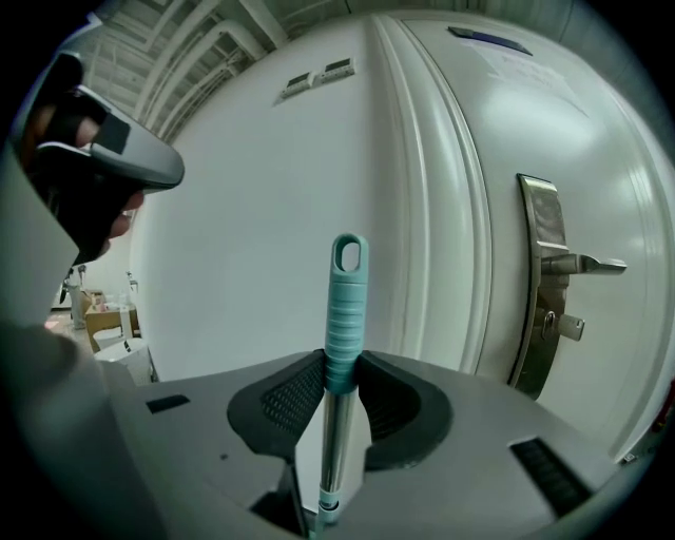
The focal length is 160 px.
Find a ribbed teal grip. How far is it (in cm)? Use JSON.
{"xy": [348, 289], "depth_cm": 9.5}
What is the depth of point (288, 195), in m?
0.250
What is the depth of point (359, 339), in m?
0.094
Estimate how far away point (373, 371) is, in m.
0.079
